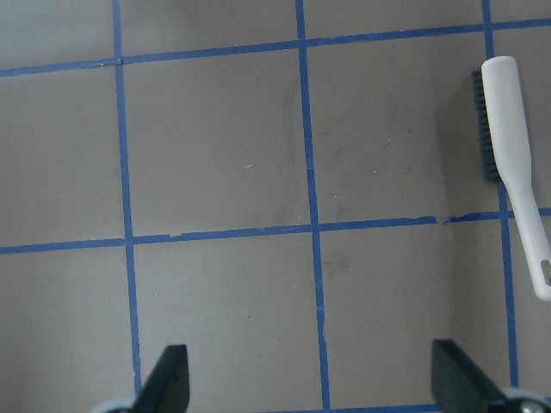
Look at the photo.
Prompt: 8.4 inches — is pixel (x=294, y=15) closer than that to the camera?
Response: no

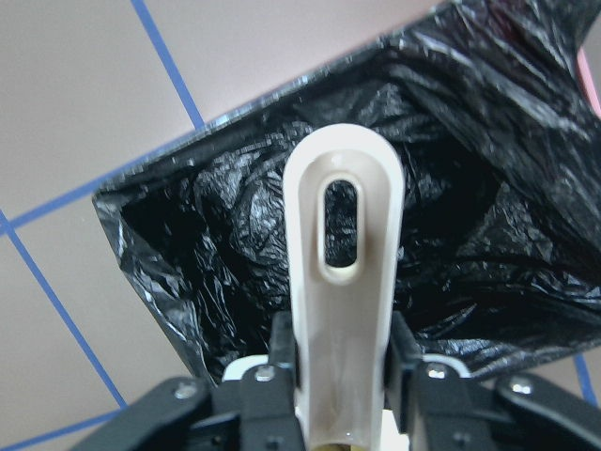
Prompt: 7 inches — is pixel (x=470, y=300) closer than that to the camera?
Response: no

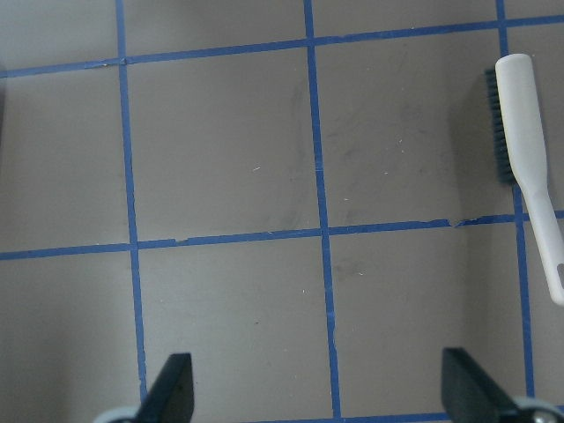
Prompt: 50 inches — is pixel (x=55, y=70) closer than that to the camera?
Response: yes

